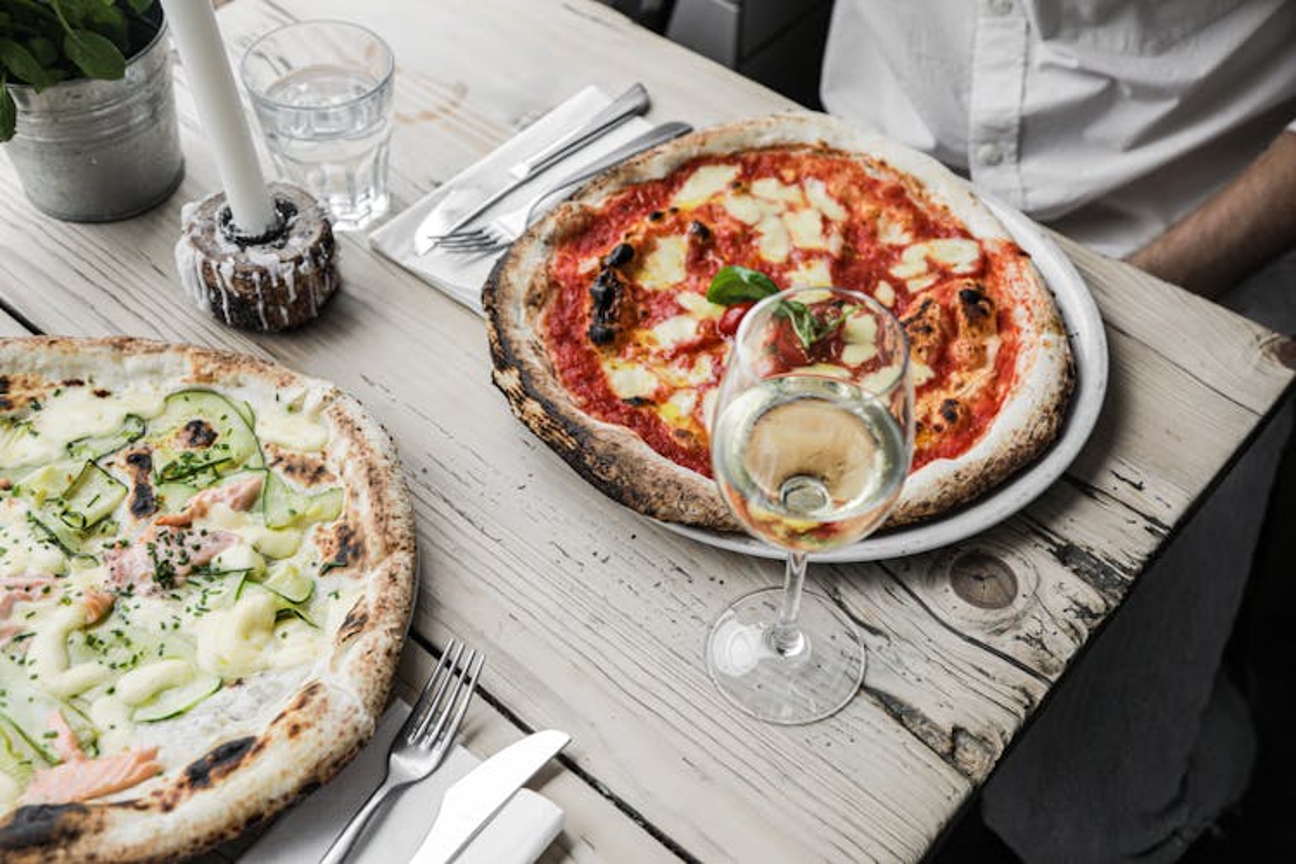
Question: Which is nearer in depth, the fork at pixel (526, 211) or the wine glass at pixel (807, 486)? Return JSON.
Answer: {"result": "wine glass"}

Question: How far is the margherita pizza at pixel (785, 223) from me, looking through this camera? Answer in cm. Return JSON.
Answer: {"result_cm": 109.4}

Question: Estimate the distance from the camera to the white plate at pixel (1029, 477). Answer in cm. Return JSON.
Answer: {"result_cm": 94.8}

Question: In this picture, how far from the camera is the white paper napkin at pixel (484, 184)? Answer in cm. Return JSON.
Answer: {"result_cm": 111.6}

Question: I want the depth gap: how far behind the spot at pixel (557, 717) is the spot at pixel (1077, 724)? Answer in cm. Return JSON.
Answer: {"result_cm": 33.4}

Question: Judging from the image, how far is the white paper napkin at pixel (484, 184) from the wine glass at pixel (807, 486)? Answer in cm. Return JSON.
Answer: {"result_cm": 39.6}

Question: What's the camera's distance to the spot at pixel (1146, 400)? Answer in cm. Return JSON.
Answer: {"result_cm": 101.5}

